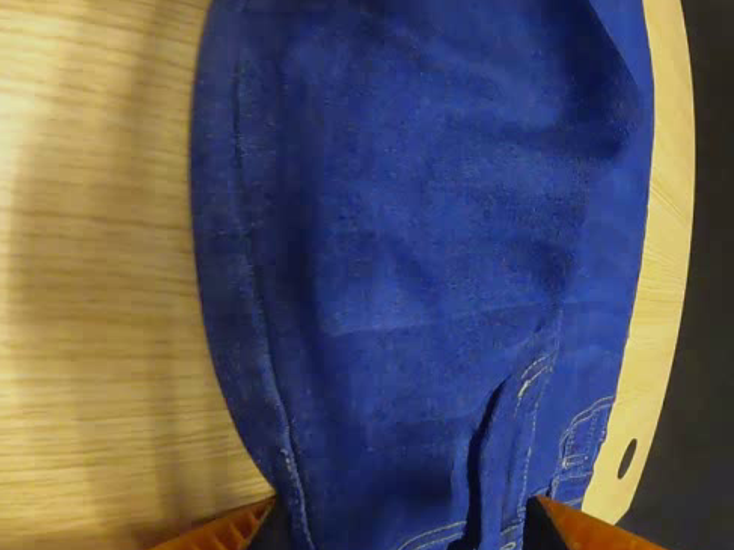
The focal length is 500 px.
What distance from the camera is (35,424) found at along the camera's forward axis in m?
0.09

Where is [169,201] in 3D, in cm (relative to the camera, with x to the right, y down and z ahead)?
(-4.6, -2.0, 10.4)

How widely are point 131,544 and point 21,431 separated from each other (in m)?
0.05

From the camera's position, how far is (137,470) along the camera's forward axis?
0.335 ft

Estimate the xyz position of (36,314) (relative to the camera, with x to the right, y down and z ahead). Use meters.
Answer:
(-0.071, 0.008, 0.085)

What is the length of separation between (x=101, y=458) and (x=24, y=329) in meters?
0.04

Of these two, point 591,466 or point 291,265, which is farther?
point 591,466

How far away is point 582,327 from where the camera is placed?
244 millimetres

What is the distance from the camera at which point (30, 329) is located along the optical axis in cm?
8.5

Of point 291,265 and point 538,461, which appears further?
point 538,461

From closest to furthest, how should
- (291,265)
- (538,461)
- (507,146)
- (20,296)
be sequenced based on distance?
(20,296) → (291,265) → (507,146) → (538,461)

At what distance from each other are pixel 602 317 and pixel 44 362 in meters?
0.28

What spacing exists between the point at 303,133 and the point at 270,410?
0.262 ft

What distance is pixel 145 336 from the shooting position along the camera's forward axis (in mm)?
103

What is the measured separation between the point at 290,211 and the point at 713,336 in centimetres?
59.0

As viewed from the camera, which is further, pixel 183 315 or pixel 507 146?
pixel 507 146

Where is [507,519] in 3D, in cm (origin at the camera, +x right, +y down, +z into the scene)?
(6.7, 13.4, 19.8)

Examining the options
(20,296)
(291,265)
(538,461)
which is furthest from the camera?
(538,461)

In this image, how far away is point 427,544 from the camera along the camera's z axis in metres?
0.16

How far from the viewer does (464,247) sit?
0.510 feet

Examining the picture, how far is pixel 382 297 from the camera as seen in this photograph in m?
0.14

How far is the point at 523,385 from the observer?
0.19 metres

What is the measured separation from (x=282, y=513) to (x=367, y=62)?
149 mm
